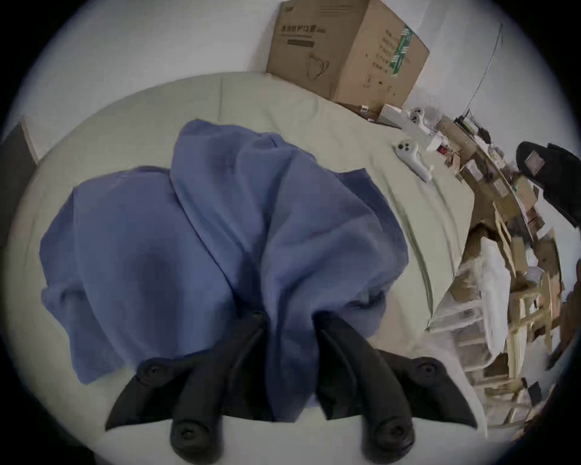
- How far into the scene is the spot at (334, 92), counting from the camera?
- 46.8 centimetres.
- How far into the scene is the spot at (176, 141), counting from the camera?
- 19.6 centimetres.
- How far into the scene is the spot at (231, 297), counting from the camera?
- 12.2 centimetres.
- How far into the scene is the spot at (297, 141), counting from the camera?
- 24.3 centimetres.
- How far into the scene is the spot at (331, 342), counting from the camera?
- 6.6 centimetres.
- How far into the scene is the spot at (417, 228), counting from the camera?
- 20.3 centimetres.
